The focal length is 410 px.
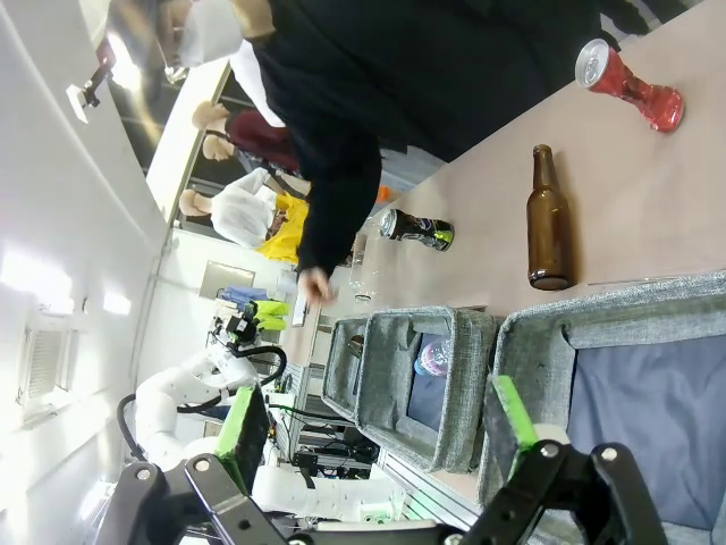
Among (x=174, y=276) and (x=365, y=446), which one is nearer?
(x=365, y=446)

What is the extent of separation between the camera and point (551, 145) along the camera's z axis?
0.525 metres

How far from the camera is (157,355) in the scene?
4640 mm

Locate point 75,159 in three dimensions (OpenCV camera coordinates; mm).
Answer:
(-2036, -850, 2326)

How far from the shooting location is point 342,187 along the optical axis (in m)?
0.838

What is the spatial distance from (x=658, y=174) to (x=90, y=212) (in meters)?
3.486

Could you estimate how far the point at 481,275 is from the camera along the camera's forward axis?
0.638m

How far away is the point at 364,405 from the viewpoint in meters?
0.735

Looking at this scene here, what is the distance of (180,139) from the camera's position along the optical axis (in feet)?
15.024

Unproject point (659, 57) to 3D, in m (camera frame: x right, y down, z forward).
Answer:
(0.341, -0.257, 0.337)

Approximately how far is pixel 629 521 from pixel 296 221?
9.119 ft

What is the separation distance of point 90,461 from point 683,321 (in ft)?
14.197

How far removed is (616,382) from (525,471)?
1.086 ft

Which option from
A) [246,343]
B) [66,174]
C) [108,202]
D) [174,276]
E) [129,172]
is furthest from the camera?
[174,276]

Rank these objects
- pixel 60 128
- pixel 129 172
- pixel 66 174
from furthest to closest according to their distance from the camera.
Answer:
pixel 129 172 > pixel 66 174 > pixel 60 128

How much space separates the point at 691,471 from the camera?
0.763 feet

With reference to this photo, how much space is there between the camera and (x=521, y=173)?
586 millimetres

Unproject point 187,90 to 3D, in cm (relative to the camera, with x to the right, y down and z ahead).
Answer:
(-222.5, -239.6, 451.2)

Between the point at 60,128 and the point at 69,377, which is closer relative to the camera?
the point at 60,128

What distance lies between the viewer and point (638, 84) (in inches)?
11.45

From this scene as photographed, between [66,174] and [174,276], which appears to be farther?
[174,276]

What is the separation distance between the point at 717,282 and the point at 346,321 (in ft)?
2.902

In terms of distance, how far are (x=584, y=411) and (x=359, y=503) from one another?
2.443 ft
